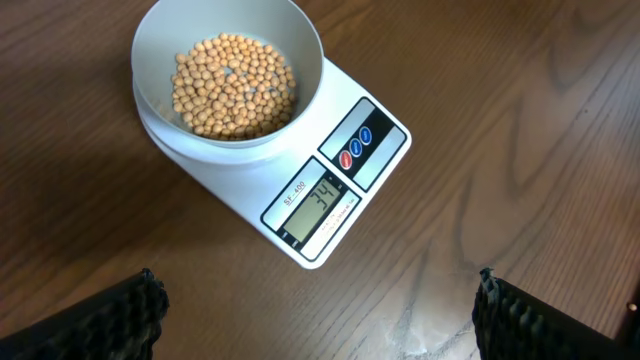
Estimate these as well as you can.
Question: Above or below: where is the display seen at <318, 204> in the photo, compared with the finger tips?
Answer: above

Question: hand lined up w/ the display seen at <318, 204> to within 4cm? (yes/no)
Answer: no

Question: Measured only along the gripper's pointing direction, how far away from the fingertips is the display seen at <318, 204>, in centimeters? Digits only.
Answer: 15.7

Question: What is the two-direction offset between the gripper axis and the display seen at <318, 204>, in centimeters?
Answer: left by 0.3 / down by 6.1

